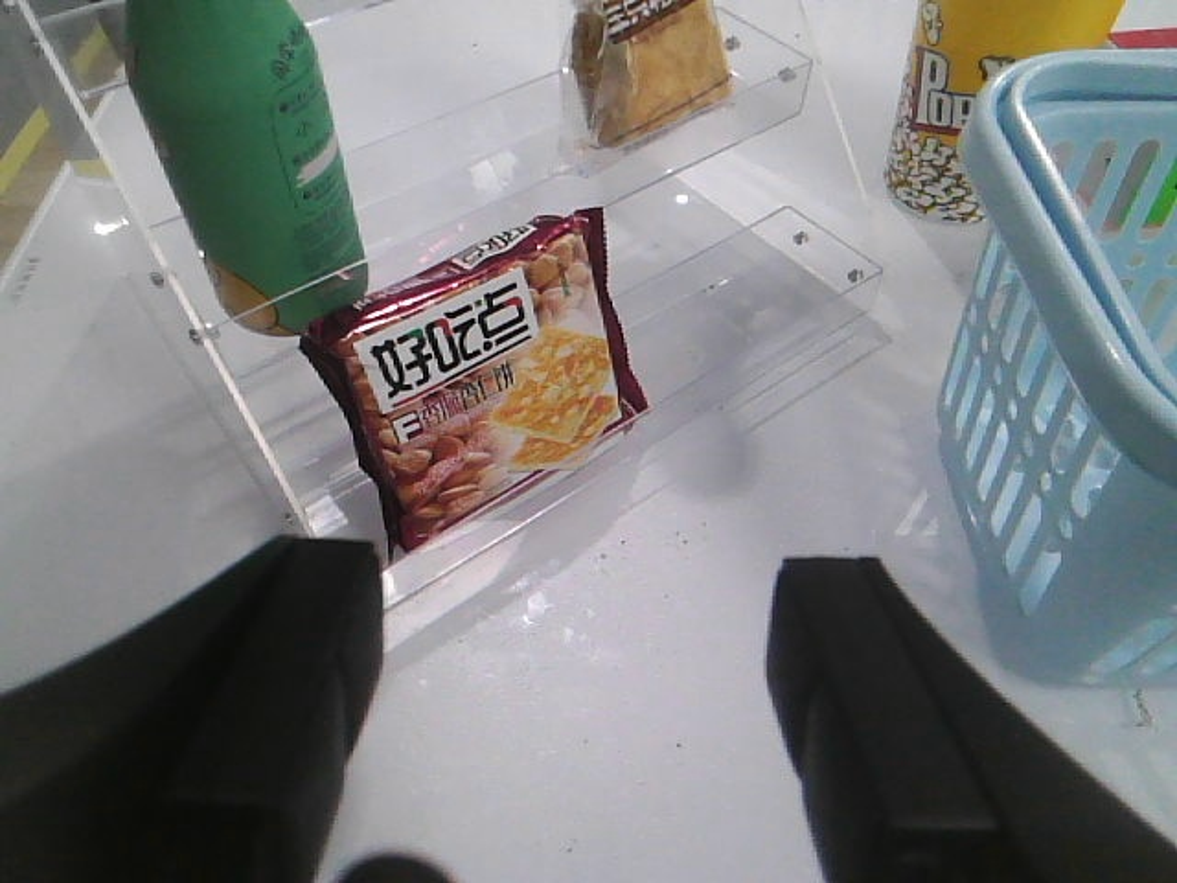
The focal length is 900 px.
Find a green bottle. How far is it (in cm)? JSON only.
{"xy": [223, 72], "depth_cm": 30.5}
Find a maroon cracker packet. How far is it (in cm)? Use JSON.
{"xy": [480, 378], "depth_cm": 39.4}
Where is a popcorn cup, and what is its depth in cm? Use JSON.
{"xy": [966, 37], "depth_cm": 50.7}
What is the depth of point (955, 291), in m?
0.555
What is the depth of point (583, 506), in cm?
45.4
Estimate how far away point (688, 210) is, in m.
0.613
